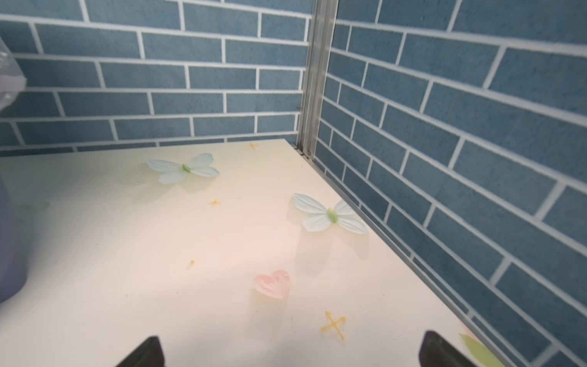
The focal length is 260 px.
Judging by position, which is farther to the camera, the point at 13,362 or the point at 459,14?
the point at 459,14

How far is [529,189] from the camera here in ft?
0.786

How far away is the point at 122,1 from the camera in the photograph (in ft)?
1.194

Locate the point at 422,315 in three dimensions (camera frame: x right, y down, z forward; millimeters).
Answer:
(122, 117, 250)

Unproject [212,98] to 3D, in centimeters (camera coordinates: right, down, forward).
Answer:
(-15.2, -14.6, 48.1)

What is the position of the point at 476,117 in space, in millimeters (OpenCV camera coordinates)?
(183, -61, 274)

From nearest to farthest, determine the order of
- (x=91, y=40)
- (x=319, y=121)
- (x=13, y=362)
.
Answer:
(x=13, y=362) < (x=91, y=40) < (x=319, y=121)

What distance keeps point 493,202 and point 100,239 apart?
0.406 m

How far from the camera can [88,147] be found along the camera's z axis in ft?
1.386

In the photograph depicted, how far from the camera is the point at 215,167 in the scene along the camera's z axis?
42.6 cm

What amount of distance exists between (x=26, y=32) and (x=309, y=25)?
0.428m

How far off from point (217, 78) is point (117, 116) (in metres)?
0.178

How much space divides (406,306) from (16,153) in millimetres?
576

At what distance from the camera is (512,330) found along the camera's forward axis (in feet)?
0.864

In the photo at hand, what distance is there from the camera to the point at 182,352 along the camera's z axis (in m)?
0.190

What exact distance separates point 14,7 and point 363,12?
46.6 cm

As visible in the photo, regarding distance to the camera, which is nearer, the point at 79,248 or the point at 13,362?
the point at 13,362

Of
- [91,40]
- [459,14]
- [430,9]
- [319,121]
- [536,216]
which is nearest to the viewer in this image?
[536,216]

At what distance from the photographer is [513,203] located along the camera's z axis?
252 millimetres

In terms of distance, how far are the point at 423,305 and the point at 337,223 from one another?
0.129 metres

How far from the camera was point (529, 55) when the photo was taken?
9.09 inches

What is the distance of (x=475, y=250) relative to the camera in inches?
11.40

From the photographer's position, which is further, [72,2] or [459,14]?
[72,2]
